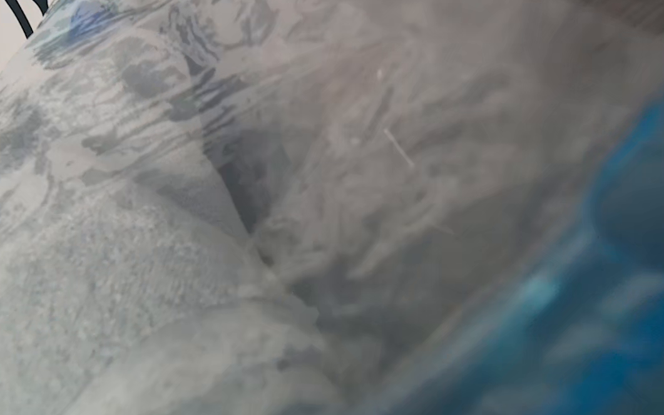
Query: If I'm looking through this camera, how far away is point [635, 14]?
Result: Roughly 102 millimetres
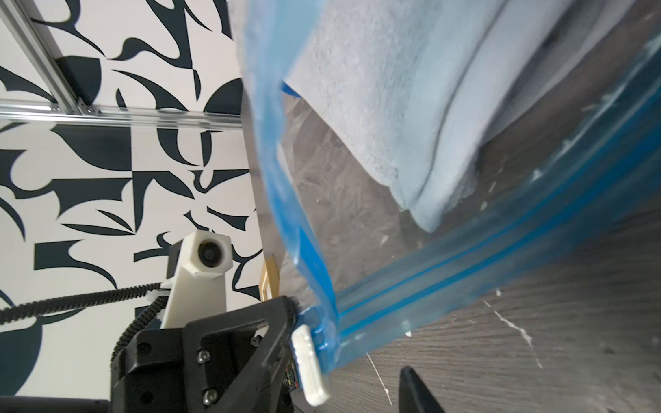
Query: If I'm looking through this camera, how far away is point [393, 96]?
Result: Roughly 123 millimetres
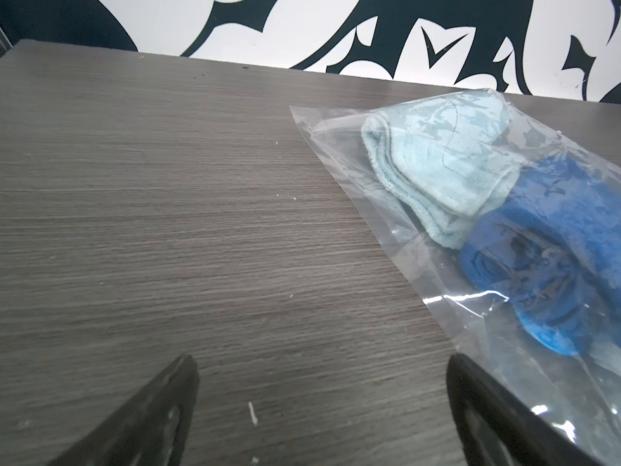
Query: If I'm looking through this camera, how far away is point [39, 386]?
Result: Roughly 128 millimetres
